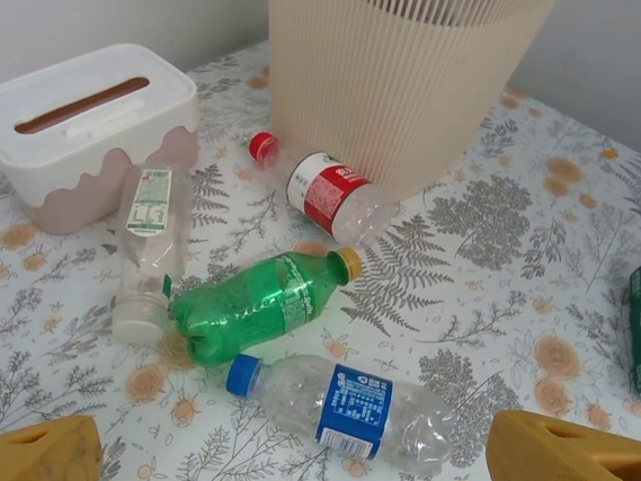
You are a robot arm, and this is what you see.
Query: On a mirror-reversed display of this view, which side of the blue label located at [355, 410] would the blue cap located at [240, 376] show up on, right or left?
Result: right
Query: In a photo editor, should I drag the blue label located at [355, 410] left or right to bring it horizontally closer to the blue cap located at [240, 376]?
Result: left
